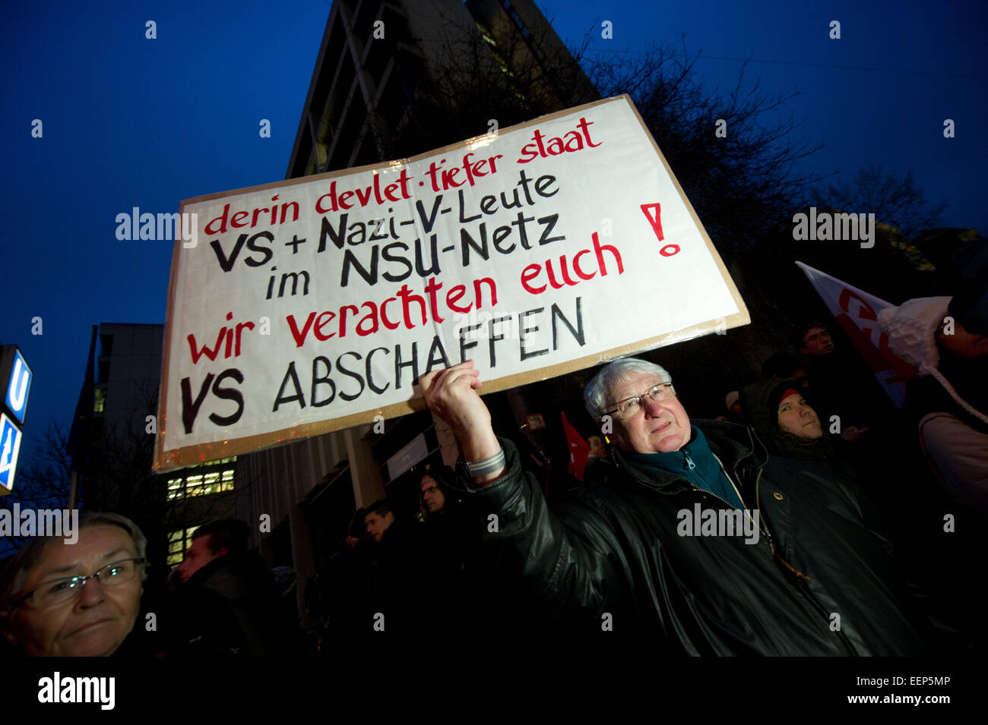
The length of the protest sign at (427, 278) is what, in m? 0.892 metres end to end.
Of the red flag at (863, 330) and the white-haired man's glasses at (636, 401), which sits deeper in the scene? I'd go with the red flag.
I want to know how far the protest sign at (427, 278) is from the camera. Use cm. The camera is 82.1 centimetres from the protest sign at (427, 278).
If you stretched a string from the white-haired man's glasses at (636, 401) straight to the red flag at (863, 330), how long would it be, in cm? 118.9 centimetres or so.
